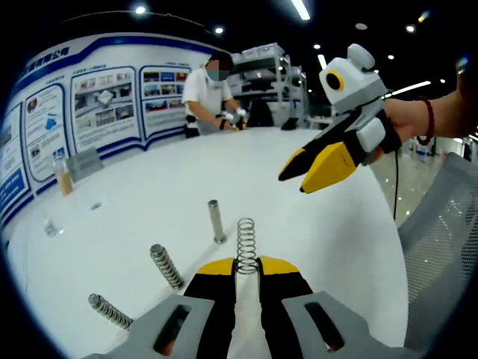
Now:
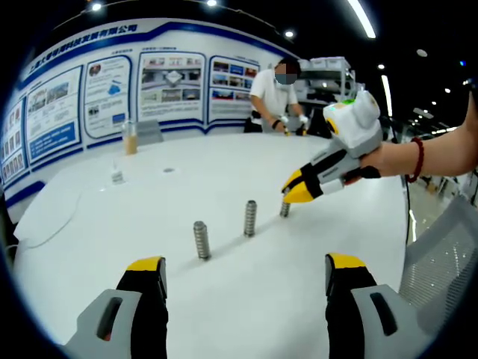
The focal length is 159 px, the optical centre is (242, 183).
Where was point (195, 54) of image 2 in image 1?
[124, 69]
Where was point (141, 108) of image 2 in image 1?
[78, 137]
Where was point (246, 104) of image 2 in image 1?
[180, 110]
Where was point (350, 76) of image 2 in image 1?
[285, 61]
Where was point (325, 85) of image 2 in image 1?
[259, 75]
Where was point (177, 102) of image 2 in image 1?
[111, 123]
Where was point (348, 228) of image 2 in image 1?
[319, 233]
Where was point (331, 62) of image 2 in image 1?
[264, 50]
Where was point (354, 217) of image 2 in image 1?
[322, 213]
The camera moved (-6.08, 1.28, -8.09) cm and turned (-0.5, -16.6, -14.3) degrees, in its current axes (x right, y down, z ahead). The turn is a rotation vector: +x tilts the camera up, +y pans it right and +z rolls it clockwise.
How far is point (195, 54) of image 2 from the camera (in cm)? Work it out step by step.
Match in image 1: (124, 69)
Lens distortion: too large to triangulate
Depth ≈ 161.5 cm
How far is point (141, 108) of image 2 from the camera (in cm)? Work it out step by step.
Match in image 1: (78, 137)
Lens distortion: too large to triangulate
Depth ≈ 154.4 cm
